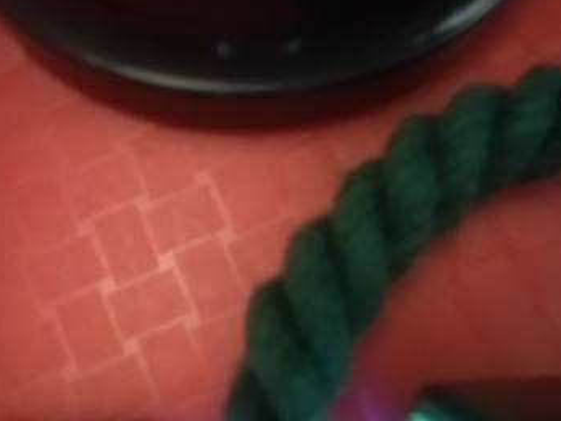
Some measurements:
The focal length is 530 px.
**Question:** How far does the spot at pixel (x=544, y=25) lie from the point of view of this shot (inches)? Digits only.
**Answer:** 3.0

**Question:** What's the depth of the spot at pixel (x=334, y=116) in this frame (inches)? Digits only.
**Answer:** 2.8

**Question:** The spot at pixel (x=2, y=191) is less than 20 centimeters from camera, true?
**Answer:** yes

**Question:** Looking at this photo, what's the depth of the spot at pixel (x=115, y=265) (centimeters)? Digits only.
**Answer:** 6.7

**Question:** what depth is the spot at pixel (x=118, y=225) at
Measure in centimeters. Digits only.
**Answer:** 6.9

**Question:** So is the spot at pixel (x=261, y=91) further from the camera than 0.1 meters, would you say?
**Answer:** no

